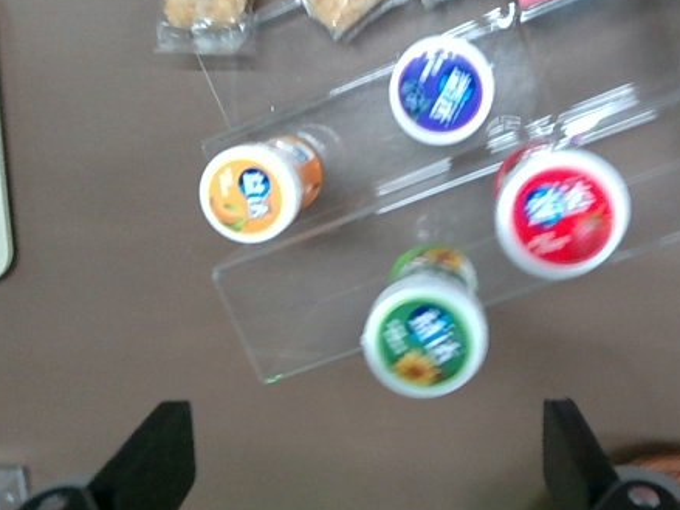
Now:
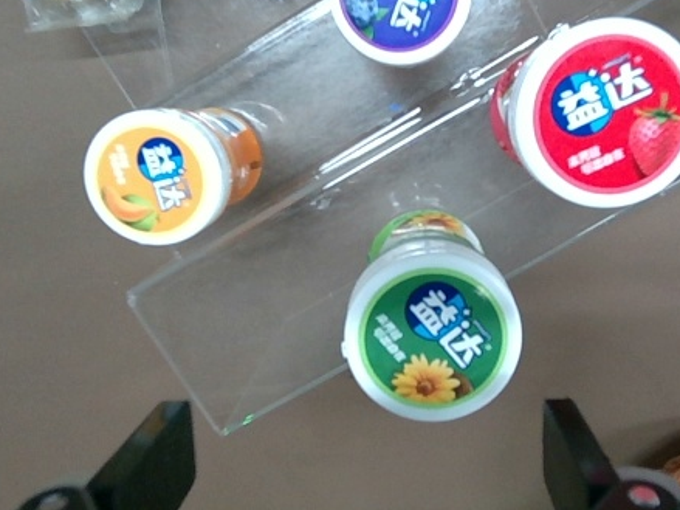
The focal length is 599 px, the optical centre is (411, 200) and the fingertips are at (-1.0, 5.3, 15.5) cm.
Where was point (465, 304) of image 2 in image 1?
[451, 321]
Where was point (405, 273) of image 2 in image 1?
[412, 296]
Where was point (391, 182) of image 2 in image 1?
[418, 218]
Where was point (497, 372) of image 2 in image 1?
[463, 371]
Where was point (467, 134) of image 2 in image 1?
[477, 194]
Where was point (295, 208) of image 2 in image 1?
[343, 227]
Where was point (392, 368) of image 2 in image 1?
[394, 357]
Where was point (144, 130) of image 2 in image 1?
[246, 162]
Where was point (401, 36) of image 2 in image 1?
[437, 124]
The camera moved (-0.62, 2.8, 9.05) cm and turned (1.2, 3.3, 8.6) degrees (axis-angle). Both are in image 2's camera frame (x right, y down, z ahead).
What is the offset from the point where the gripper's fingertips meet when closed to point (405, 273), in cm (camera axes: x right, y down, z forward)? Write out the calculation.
In image 1: (412, 296)
Lens distortion: small
With the camera's turn undone = (412, 296) rotated by (-1.2, -3.3, -8.6) degrees = (393, 310)
Disparity in y = 310 - 273 = 37 px
Pixels from centre = 310 - 200 = 110 px
Depth = (focal length * move down - pixels from centre * move ahead) / disparity = (599 * 2.8 - 110 * 9.05) / 37 = (1677.2 - 995.5) / 37 = 681.7 / 37 = 18.4 cm
Right of the camera = (x - centre x) * depth / focal length = (405 - 411) * 18.4 / 599 = -0.2 cm
Down from the camera = (y - centre y) * depth / focal length = (273 - 200) * 18.4 / 599 = 2.2 cm
Offset = (right, down, depth) - fingertips = (-0.2, 2.2, 18.4) - (-1.0, 5.3, 15.5) = (0.8, -3.1, 2.9) cm
Would the fingertips close on that exact spot? no
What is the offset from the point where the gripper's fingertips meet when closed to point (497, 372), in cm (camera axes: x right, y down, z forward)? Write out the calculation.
In image 1: (463, 371)
Lens distortion: small
With the camera's turn undone = (463, 371) rotated by (-1.2, -3.3, -8.6) degrees = (455, 377)
Disparity in x = 455 - 497 = -42 px
Pixels from centre = 455 - 411 = 44 px
Depth = (focal length * move right - pixels from centre * move ahead) / disparity = (599 * (-0.62) - 44 * 9.05) / (-42) = (-371.38 - 398.2) / (-42) = -769.58 / (-42) = 18.3 cm
Right of the camera = (x - centre x) * depth / focal length = (497 - 411) * 18.3 / 599 = 2.6 cm
Down from the camera = (y - centre y) * depth / focal length = (372 - 200) * 18.3 / 599 = 5.3 cm
Offset = (right, down, depth) - fingertips = (2.6, 5.3, 18.3) - (-1.0, 5.3, 15.5) = (3.6, 0.0, 2.8) cm
Would the fingertips close on that exact spot? no
